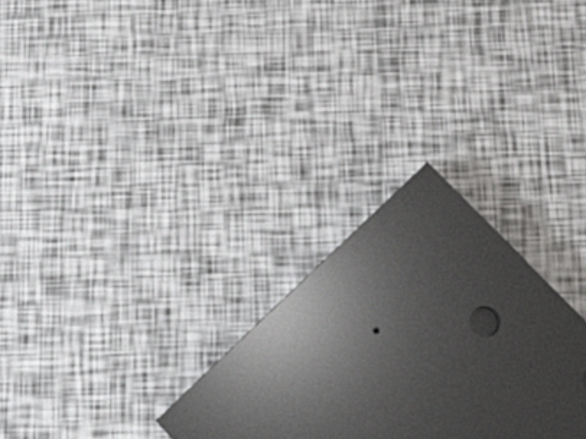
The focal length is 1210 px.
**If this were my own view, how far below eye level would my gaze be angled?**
82 degrees

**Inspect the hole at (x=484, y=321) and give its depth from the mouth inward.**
1.4cm

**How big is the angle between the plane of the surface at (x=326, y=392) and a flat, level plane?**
0 degrees

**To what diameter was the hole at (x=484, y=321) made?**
1.8cm

